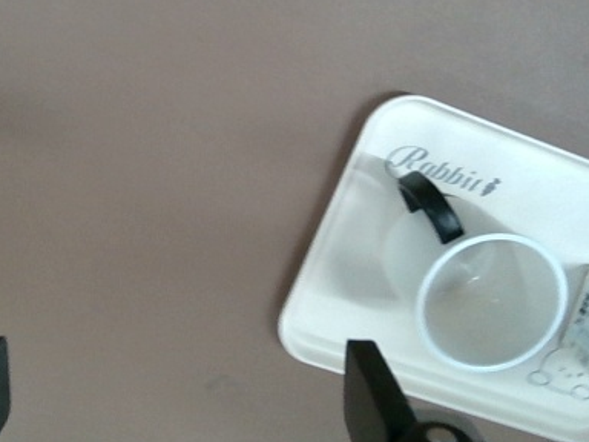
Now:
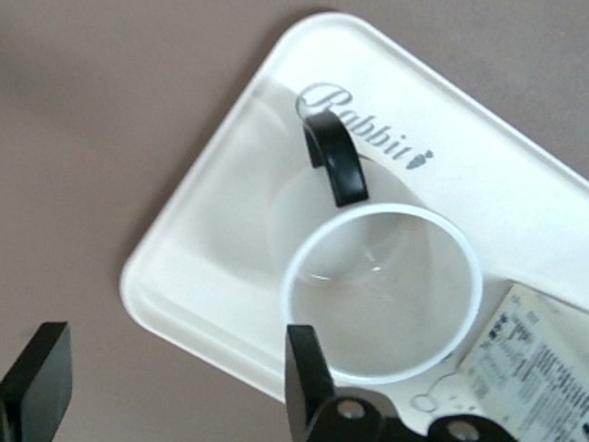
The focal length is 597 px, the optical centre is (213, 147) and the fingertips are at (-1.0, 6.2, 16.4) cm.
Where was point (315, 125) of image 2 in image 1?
[409, 185]
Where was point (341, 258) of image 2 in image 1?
[448, 275]
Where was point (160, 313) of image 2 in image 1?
[314, 348]
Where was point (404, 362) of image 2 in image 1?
[518, 349]
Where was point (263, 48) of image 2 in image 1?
[352, 132]
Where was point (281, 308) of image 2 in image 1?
[418, 326]
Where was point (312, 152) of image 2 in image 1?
[409, 203]
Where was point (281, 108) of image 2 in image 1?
[375, 172]
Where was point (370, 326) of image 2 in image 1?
[484, 325]
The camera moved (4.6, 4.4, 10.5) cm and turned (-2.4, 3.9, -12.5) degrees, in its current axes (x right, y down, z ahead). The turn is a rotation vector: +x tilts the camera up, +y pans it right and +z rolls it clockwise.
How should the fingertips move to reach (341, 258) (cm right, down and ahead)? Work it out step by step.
Same point in image 1: (448, 275)
Lens distortion: small
Corrected for the turn = (448, 275) rotated by (2.4, -3.9, 12.5) degrees = (371, 289)
Parallax in y = 289 - 258 = 31 px
Pixels from centre = 289 - 147 = 142 px
Depth = (focal length * move down - pixels from centre * move ahead) / parallax = (597 * 4.4 - 142 * 10.5) / 31 = (2626.8 - 1491) / 31 = 1135.8 / 31 = 36.6 cm
Right of the camera = (x - centre x) * depth / focal length = (341 - 213) * 36.6 / 597 = 7.8 cm
Down from the camera = (y - centre y) * depth / focal length = (258 - 147) * 36.6 / 597 = 6.8 cm
From the fingertips = (right, down, depth) - fingertips = (7.8, 6.8, 36.6) - (-1.0, 6.2, 16.4) = (8.8, 0.6, 20.2) cm
If I closed now, would that point be between the fingertips? no
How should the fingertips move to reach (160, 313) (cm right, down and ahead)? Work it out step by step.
Same point in image 1: (314, 348)
Lens distortion: small
Corrected for the turn = (314, 348) rotated by (2.4, -3.9, 12.5) degrees = (230, 332)
Parallax in x = 230 - 160 = 70 px
Pixels from centre = 230 - 213 = 17 px
Depth = (focal length * move right - pixels from centre * move ahead) / parallax = (597 * 4.6 - 17 * 10.5) / 70 = (2746.2 - 178.5) / 70 = 2567.7 / 70 = 36.7 cm
Right of the camera = (x - centre x) * depth / focal length = (160 - 213) * 36.7 / 597 = -3.3 cm
Down from the camera = (y - centre y) * depth / focal length = (313 - 147) * 36.7 / 597 = 10.2 cm
From the fingertips = (right, down, depth) - fingertips = (-3.3, 10.2, 36.7) - (-1.0, 6.2, 16.4) = (-2.3, 4.0, 20.3) cm
If I closed now, would that point be between the fingertips? no
